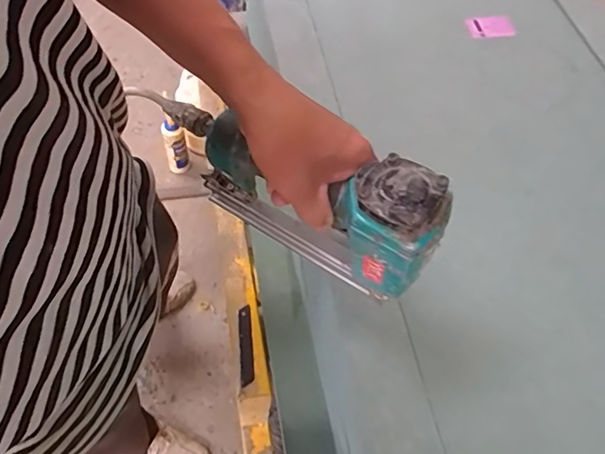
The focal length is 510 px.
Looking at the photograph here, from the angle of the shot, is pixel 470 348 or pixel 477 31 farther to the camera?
pixel 477 31

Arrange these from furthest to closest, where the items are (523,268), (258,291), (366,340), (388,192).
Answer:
1. (258,291)
2. (523,268)
3. (366,340)
4. (388,192)

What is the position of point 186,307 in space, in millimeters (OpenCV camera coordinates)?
(-291, 200, 1270)

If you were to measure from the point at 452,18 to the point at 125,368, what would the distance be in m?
0.623

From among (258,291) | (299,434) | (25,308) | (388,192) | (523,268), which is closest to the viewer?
(25,308)

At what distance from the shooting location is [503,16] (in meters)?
0.734

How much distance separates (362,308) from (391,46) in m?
0.392

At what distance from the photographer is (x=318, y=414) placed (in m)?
0.608

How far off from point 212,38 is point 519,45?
20.96 inches

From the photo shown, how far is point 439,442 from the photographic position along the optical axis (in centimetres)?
44.1

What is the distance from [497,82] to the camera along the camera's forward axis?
0.672 metres

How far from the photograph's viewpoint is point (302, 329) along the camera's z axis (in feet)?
2.102

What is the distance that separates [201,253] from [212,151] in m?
0.905

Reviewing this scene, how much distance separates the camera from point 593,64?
703 mm

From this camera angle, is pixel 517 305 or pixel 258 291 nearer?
pixel 517 305

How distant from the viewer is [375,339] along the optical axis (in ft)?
1.578

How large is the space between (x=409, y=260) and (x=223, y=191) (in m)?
0.220

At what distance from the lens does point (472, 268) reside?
0.525 m

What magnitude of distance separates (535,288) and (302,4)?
482 millimetres

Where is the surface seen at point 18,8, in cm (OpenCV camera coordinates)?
(-11.8, -9.1, 19.8)

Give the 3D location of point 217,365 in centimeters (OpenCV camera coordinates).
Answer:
(-20.3, 32.7, 121.9)

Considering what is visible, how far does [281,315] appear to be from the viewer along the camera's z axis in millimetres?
657

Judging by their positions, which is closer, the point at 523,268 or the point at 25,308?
the point at 25,308
